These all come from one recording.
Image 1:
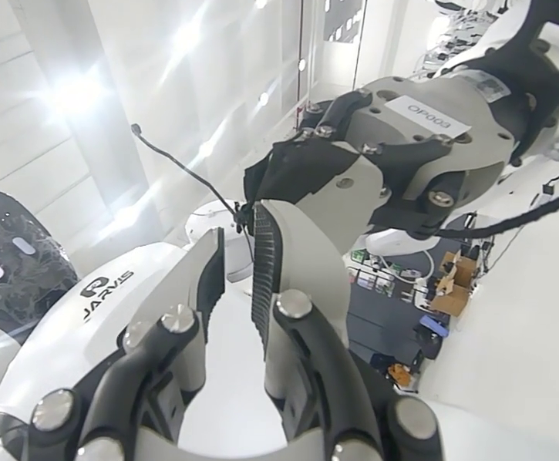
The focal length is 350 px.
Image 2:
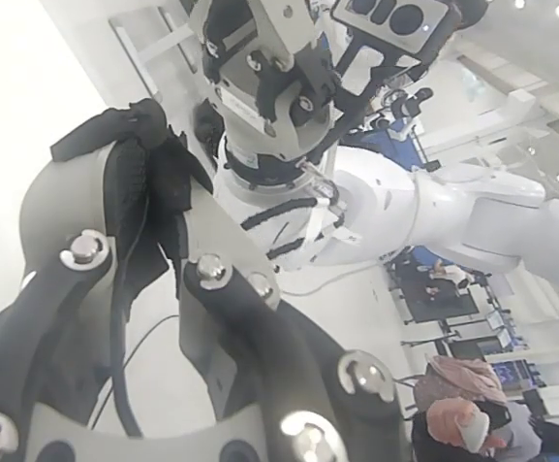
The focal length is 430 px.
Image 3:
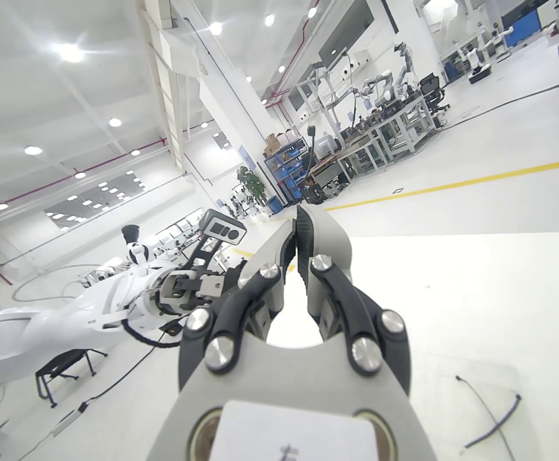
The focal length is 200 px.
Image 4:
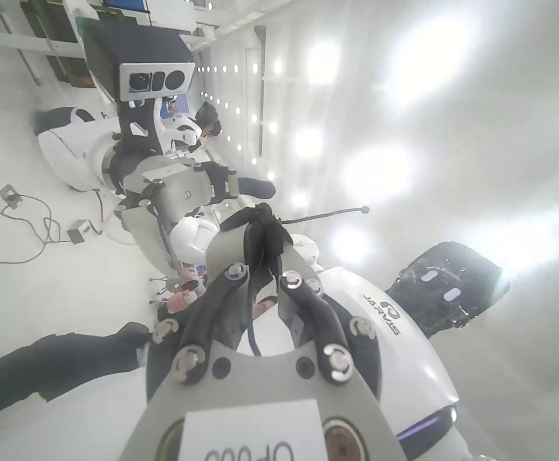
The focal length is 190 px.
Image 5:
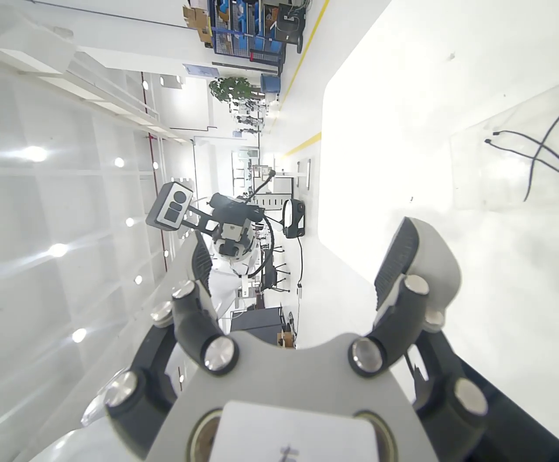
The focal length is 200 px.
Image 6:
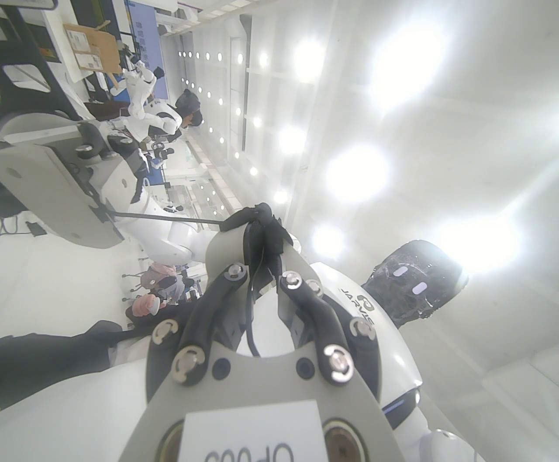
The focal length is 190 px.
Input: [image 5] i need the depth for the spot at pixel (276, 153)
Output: Roughly 5507 millimeters.
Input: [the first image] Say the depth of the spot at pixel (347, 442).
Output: Depth: 65 millimeters.
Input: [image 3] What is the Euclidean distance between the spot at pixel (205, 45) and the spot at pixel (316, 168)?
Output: Estimated: 3584 millimeters.
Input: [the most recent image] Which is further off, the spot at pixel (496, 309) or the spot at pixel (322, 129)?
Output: The spot at pixel (322, 129) is deeper.
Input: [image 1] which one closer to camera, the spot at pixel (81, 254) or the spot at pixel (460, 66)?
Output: It's the spot at pixel (460, 66).
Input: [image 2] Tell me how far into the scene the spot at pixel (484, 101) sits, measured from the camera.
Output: Roughly 7144 millimeters from the viewpoint.
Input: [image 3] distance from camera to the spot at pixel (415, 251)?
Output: Roughly 516 millimeters from the viewpoint.
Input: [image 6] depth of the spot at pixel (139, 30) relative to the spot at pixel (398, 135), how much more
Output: Around 1053 millimeters deeper.
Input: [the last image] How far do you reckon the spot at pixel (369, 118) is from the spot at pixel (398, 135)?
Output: Best guess: 620 millimeters.
